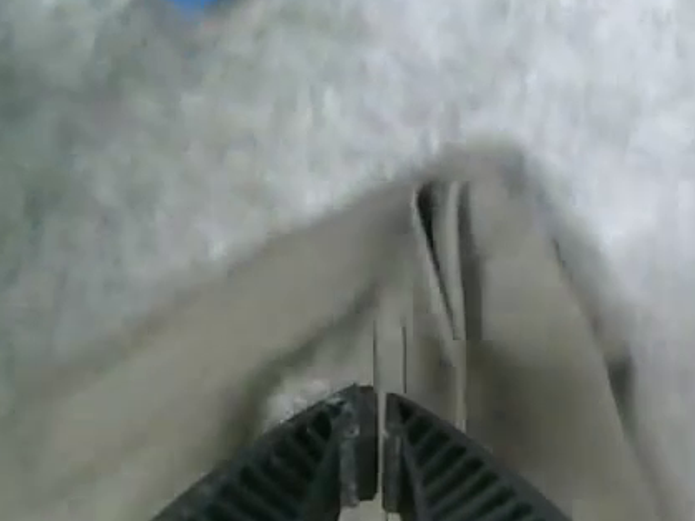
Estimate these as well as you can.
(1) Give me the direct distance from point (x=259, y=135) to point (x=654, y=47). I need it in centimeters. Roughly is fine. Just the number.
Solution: 8
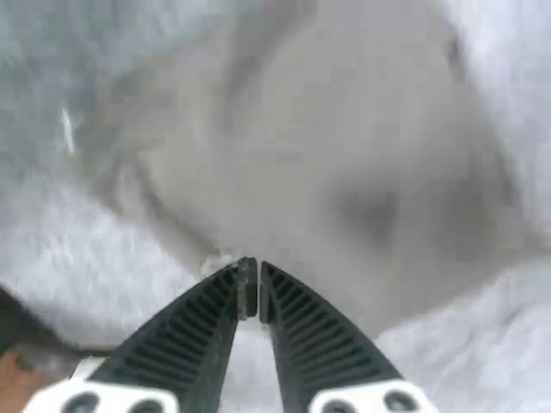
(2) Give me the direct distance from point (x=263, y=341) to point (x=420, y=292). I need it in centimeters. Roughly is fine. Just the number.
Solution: 10
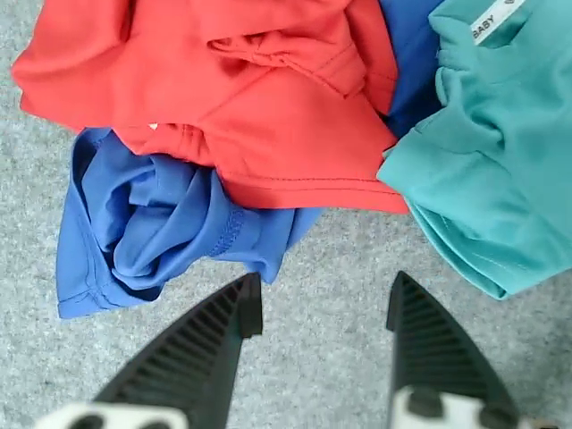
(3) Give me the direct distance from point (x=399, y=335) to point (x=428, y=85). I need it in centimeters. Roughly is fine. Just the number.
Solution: 15
